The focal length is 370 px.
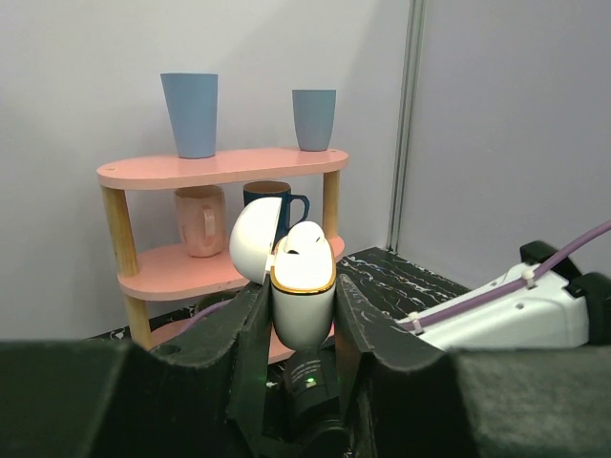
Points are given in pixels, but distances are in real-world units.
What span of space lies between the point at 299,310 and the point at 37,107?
655 millimetres

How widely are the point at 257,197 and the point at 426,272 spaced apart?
59.1cm

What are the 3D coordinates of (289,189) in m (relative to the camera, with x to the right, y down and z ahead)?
(-0.030, -0.074, 0.644)

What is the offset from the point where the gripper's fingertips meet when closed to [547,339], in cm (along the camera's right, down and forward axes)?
(18.4, 6.1, 12.9)

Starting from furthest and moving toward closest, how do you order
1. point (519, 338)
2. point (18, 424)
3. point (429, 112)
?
point (429, 112), point (519, 338), point (18, 424)

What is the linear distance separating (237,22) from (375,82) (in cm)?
40.3

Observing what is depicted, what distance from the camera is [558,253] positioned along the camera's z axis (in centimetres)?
29.9

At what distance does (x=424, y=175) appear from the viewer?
105.1 centimetres

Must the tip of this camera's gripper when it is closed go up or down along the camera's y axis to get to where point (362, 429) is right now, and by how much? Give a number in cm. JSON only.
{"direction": "down", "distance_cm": 1.8}

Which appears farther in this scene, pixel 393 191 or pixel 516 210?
pixel 393 191

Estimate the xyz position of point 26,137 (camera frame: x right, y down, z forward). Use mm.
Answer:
(-440, -149, 577)

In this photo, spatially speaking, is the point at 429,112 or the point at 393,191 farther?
the point at 393,191

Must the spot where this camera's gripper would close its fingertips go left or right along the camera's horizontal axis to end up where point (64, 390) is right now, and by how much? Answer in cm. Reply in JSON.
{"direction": "left", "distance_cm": 1.9}

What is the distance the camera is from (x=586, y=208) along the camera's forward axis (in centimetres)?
74.1

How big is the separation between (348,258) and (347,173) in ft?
0.82

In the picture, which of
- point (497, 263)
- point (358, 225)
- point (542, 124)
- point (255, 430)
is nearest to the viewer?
point (255, 430)

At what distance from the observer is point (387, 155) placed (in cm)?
107.8

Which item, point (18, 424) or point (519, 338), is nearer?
point (18, 424)

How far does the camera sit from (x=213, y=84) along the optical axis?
573 millimetres

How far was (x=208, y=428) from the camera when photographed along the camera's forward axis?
0.06 meters

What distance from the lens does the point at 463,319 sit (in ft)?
0.95

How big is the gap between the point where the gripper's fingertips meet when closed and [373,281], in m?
0.84

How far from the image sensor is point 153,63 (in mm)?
647

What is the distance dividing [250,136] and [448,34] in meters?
0.56

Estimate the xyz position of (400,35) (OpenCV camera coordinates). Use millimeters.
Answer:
(244, -513, 961)

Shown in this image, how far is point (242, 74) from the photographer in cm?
74.9

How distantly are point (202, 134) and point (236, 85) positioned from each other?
0.21m
